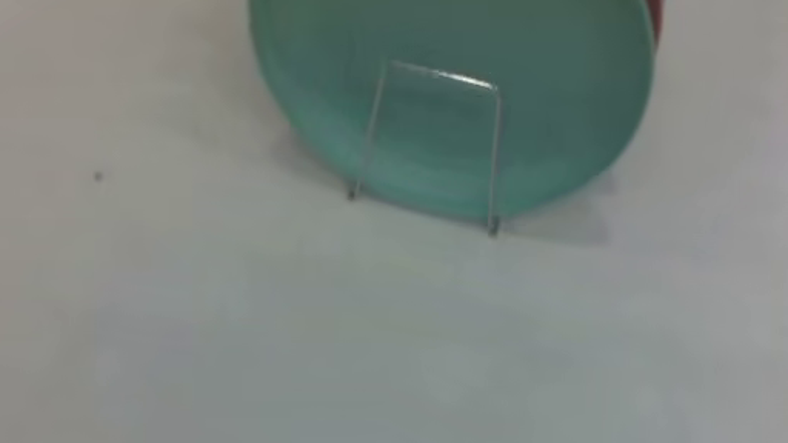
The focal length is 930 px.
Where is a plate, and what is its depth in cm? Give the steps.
Location: (544, 37)
Edge pixels: (277, 104), (647, 104)
Apparent size = 647 - 277 = 370 px
Real size ≈ 20.3 cm
Distance from the camera = focal length * real size / apparent size = 930 * 20.3 / 370 = 51.0 cm
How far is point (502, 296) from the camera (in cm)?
51.7
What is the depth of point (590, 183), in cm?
52.0
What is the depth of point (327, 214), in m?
0.538
